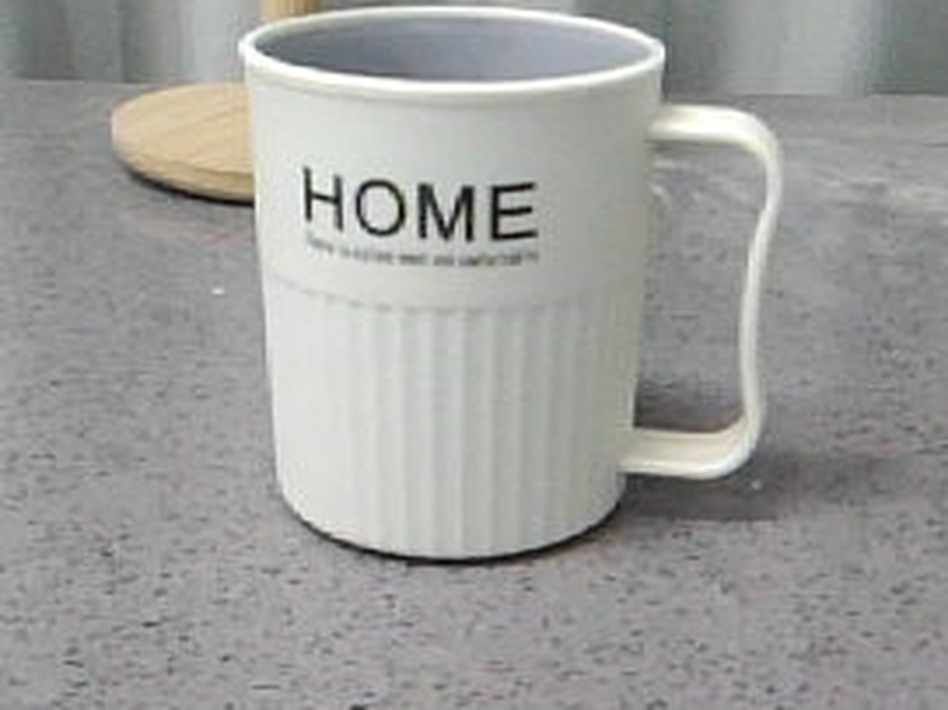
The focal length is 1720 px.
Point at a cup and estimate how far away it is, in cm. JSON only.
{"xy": [449, 159], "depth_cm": 30.9}
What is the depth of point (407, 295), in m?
0.322
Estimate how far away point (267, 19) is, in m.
0.603
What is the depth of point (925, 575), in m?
0.352
